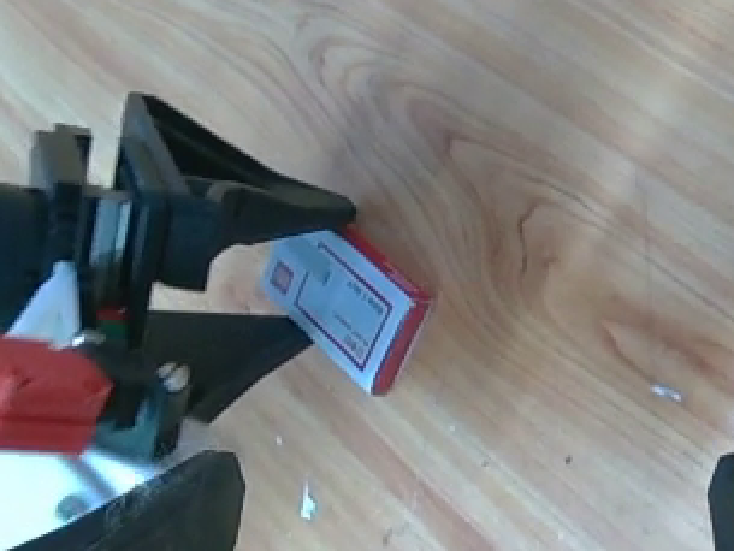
front-most of the point at (694, 398), the point at (453, 460) = point at (694, 398)
closer to camera (the point at (434, 535) vs the point at (135, 366)) = point at (135, 366)
the point at (30, 121) z distance from camera (cm) = 51.2
